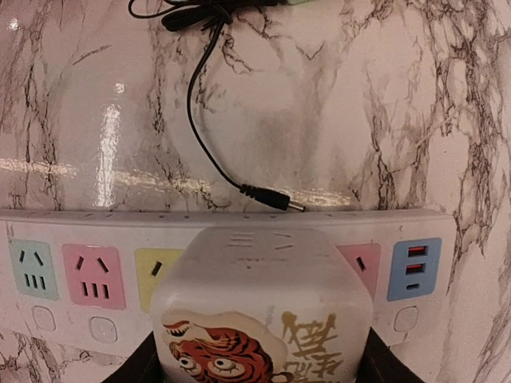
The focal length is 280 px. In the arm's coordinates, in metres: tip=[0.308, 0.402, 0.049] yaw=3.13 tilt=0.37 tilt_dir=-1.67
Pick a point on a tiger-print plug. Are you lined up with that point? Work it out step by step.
Tiger-print plug: at (263, 319)
Where the gripper would land: (248, 281)
Error right in the picture ≈ 0.002 m
Error up in the picture ≈ 0.026 m (as if seen from straight overhead; perspective puts the point's pixel below the landing spot)
Picture right, in the arm's axes = (cos(yaw), sin(yaw)) = (cos(3.13), sin(3.13)) = (-1.000, 0.012)
Picture up, in the arm's axes = (-sin(yaw), cos(yaw)) = (-0.012, -1.000)
Move = error right * picture right + error up * picture up = 0.002 * (-1.000, 0.012) + 0.026 * (-0.012, -1.000) = (-0.002, -0.026) m
New position = tip + move = (0.308, 0.402) + (-0.002, -0.026) = (0.306, 0.376) m
Distance to move = sqrt((-0.002)^2 + (-0.026)^2) = 0.026 m
Lined up (within 0.02 m)? 0.026 >= 0.02, so no
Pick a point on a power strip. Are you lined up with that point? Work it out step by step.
Power strip: at (56, 227)
Where the gripper would land: (248, 281)
Error right in the picture ≈ -0.088 m
Error up in the picture ≈ 0.035 m
Picture right, in the arm's axes = (cos(yaw), sin(yaw)) = (cos(3.13), sin(3.13)) = (-1.000, 0.012)
Picture up, in the arm's axes = (-sin(yaw), cos(yaw)) = (-0.012, -1.000)
Move = error right * picture right + error up * picture up = -0.088 * (-1.000, 0.012) + 0.035 * (-0.012, -1.000) = (0.088, -0.036) m
New position = tip + move = (0.308, 0.402) + (0.088, -0.036) = (0.396, 0.366) m
Distance to move = sqrt(0.088^2 + (-0.036)^2) = 0.095 m
Lined up (within 0.02 m)? 0.095 >= 0.02, so no
